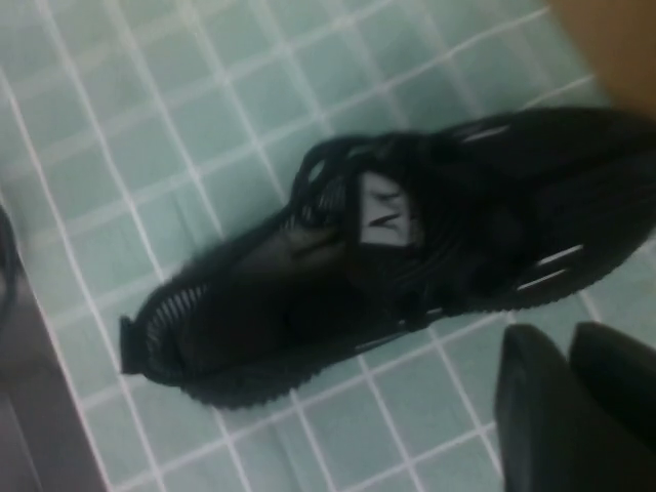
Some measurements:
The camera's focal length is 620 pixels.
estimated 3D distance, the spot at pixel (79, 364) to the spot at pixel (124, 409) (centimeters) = 3.6
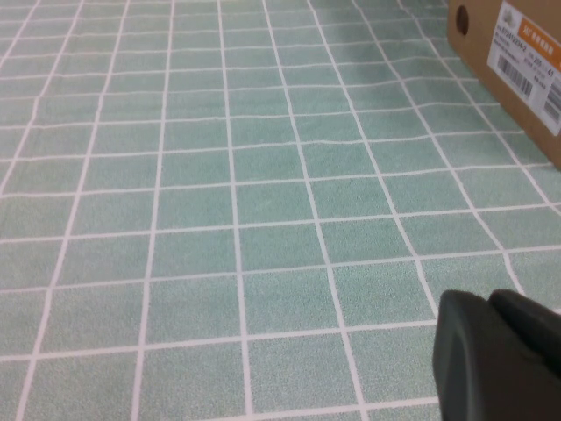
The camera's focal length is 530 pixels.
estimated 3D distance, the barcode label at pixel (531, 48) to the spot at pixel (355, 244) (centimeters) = 18.9
